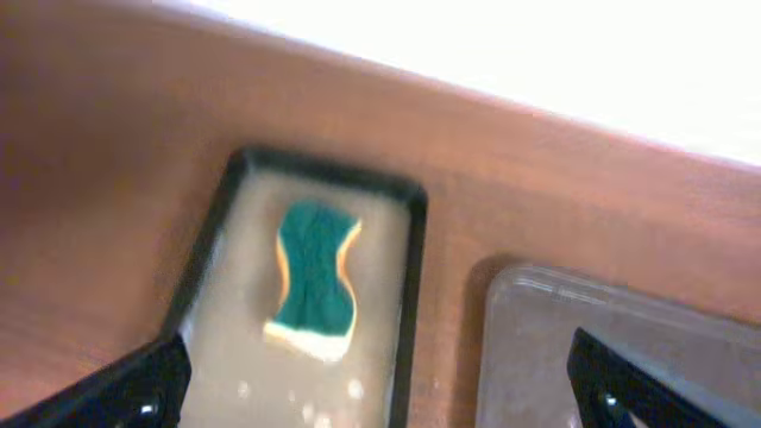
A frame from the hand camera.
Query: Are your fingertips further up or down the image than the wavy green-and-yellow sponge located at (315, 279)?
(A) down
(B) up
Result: A
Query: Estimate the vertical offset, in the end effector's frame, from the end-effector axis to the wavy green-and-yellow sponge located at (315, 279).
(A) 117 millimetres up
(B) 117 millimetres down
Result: B
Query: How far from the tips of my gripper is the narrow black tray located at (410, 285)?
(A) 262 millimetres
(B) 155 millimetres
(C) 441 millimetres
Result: A
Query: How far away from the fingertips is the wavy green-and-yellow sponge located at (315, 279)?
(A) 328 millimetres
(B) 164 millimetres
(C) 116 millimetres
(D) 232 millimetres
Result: D
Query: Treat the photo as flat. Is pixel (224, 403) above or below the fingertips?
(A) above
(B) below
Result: B
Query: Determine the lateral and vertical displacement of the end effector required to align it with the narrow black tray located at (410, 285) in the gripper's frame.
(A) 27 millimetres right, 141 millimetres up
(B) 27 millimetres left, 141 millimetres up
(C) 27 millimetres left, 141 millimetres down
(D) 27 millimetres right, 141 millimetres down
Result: D
